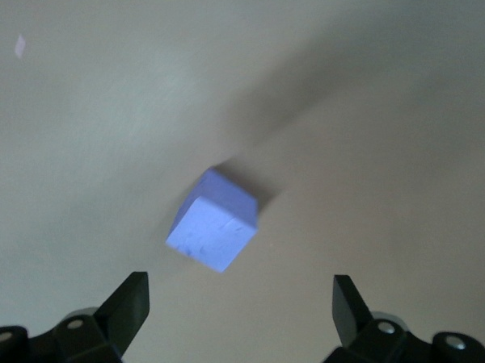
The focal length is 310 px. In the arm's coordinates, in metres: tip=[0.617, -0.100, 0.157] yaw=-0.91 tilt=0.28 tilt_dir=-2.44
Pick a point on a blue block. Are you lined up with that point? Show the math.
Blue block: at (214, 225)
Where the gripper would land: (248, 175)
Gap right in the picture ≈ -0.029 m
Gap up in the picture ≈ -0.024 m
Picture right, in the arm's axes = (cos(yaw), sin(yaw)) = (cos(-0.91), sin(-0.91)) = (0.614, -0.790)
Picture up, in the arm's axes = (-sin(yaw), cos(yaw)) = (0.790, 0.614)
Move = gap right × picture right + gap up × picture up = -0.029 × (0.614, -0.790) + (-0.024) × (0.790, 0.614) = (-0.037, 0.008) m
Target = tip + move = (0.617, -0.100) + (-0.037, 0.008) = (0.580, -0.092) m
Distance to move = √((-0.037)² + 0.008²) = 0.038 m
Lined up (within 0.02 m)? 0.038 ≥ 0.02, so no
